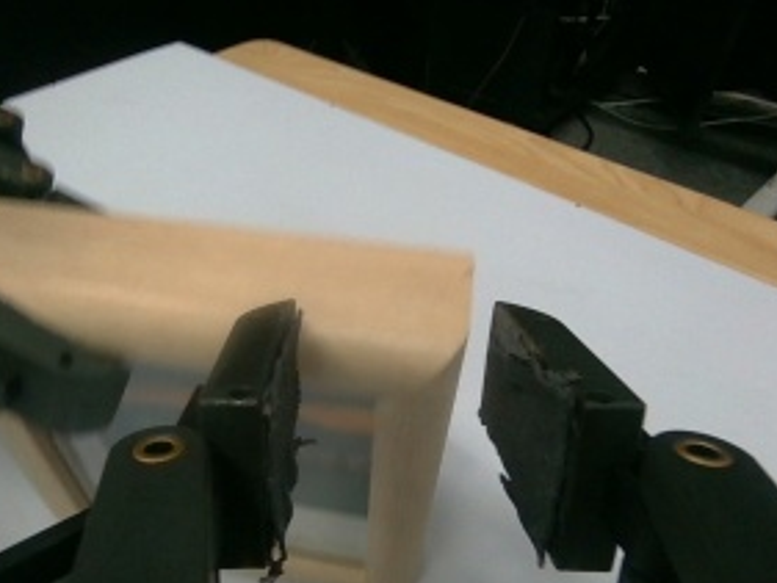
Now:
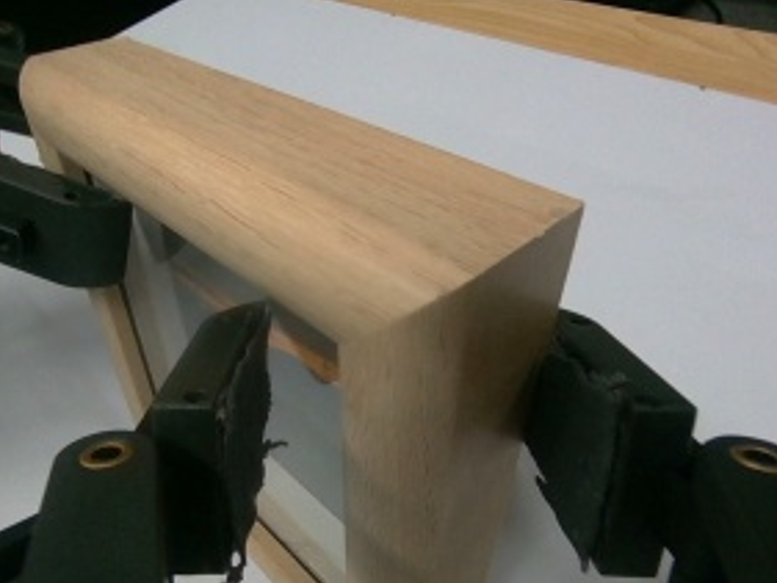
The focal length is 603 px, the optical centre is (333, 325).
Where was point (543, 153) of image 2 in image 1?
[454, 243]
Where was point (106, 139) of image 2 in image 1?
moved
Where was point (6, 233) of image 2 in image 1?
moved
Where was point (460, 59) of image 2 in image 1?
[388, 153]
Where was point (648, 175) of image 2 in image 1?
[535, 270]
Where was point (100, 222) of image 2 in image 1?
moved
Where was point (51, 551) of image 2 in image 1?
on the gripper
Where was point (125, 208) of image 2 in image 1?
moved
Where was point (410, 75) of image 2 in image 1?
[346, 162]
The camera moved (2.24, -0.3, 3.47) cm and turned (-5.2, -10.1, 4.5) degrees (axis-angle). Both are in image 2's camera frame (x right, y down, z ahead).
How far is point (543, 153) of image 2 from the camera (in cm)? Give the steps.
Match in image 1: (454, 243)
Lens distortion: small
Without the rotation = (454, 243) rotated by (5.2, 10.1, -4.5) degrees = (563, 166)
Parallax in x = 563 - 543 = 20 px
Pixels from centre = 563 - 333 = 230 px
Depth = (focal length * move right - pixels from centre * move ahead) / parallax = (603 * 2.24 - 230 * 3.47) / 20 = (1350.72 - 798.1) / 20 = 552.62 / 20 = 27.6 cm
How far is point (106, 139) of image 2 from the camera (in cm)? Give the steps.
Match in image 1: it moved, so can't triangulate
Estimated depth ≈ 11.4 cm
